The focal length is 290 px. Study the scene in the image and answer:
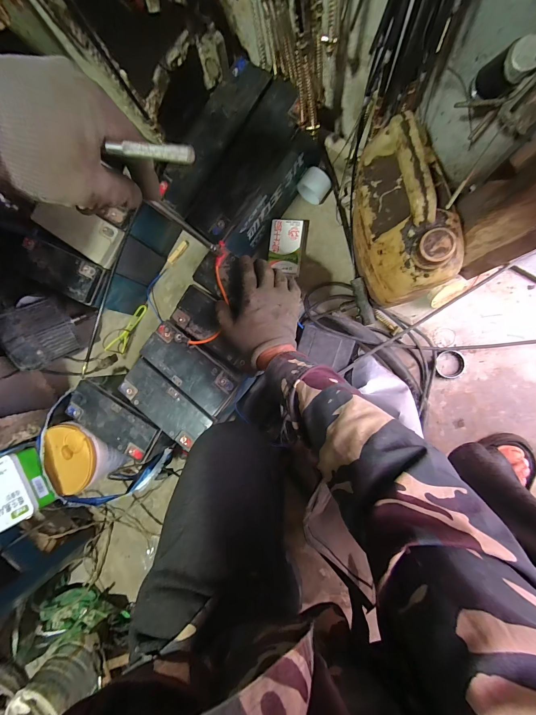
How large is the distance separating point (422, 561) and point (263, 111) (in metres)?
0.59

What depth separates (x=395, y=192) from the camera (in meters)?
0.39

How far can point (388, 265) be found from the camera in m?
0.40

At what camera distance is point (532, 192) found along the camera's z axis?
30.5 centimetres

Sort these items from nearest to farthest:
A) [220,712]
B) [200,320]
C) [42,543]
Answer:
[220,712], [200,320], [42,543]

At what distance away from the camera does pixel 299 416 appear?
36.5 cm

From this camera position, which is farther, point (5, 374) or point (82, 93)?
point (5, 374)

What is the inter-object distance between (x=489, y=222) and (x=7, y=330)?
0.82m

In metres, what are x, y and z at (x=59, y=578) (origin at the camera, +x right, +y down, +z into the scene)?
(-0.503, 0.534, 0.710)

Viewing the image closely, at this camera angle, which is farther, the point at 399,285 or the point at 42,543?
the point at 42,543

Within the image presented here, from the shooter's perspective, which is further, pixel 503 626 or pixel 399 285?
pixel 399 285

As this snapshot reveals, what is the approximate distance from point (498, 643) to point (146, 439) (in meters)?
0.49

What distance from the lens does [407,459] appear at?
25.4 cm

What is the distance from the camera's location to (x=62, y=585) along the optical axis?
705 millimetres

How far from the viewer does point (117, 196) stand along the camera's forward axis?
0.770 feet

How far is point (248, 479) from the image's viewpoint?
425mm

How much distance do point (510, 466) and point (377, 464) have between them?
43.0cm

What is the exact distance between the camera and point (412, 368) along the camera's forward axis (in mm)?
602

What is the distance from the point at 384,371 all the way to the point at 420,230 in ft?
0.90

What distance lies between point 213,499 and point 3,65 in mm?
436

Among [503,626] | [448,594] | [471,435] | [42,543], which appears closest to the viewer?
[503,626]

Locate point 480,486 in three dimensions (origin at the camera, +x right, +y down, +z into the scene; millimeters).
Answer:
(277, 168, 385)

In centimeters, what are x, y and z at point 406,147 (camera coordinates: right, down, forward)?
(15.8, -24.0, 33.6)
